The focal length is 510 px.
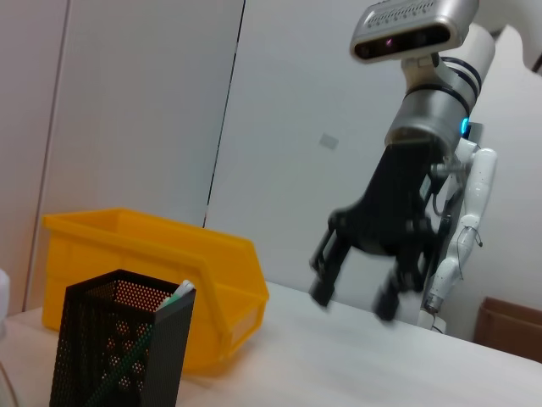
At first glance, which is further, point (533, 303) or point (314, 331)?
point (533, 303)

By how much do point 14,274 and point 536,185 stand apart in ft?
8.470

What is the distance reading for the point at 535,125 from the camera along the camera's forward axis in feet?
8.293

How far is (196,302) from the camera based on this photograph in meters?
0.481

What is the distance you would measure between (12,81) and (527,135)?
8.410 ft

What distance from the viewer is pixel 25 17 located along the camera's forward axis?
489 mm

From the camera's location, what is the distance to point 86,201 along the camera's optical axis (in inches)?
24.76

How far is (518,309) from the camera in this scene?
256.0cm

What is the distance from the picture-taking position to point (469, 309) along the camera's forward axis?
8.913 feet

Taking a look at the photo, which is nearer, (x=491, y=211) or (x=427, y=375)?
(x=427, y=375)

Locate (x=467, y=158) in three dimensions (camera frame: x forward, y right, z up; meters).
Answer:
(2.288, 0.891, 0.210)

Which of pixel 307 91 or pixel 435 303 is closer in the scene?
pixel 307 91

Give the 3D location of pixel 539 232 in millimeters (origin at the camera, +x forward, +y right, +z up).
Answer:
(2591, 1360, -134)

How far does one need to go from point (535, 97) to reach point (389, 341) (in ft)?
7.359

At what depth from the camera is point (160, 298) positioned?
0.420 meters

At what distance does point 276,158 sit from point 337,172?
10.9cm

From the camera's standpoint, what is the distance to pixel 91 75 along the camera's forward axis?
58.6cm
